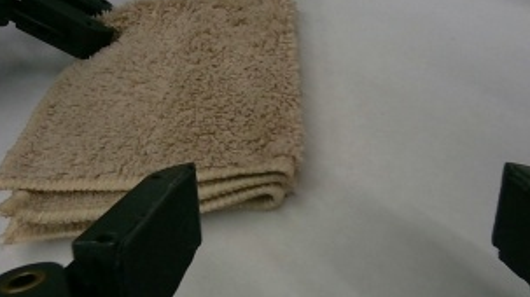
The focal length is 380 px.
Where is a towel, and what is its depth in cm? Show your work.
Location: (182, 96)
Edges: (28, 122), (298, 84)
Apparent size = sqrt((298 - 28)^2 + (122 - 84)^2) = 273 px
Physical size: about 12.6 cm
Depth = focal length * physical size / apparent size = 380 * 12.6 / 273 = 17.5 cm
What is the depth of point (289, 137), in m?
0.15
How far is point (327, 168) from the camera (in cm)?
15.3
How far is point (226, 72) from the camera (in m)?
0.17
